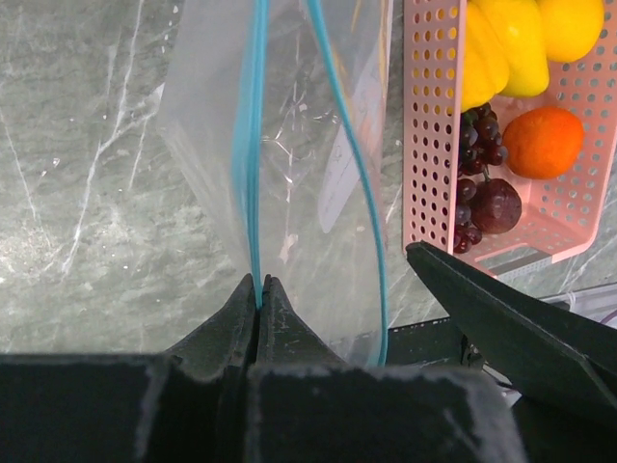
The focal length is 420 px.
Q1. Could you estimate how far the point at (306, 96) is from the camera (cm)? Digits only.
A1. 36.7

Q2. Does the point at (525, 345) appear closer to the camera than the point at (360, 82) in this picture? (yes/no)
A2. yes

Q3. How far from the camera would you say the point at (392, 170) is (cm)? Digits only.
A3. 43.6

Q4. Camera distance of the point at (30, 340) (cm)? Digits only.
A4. 33.6

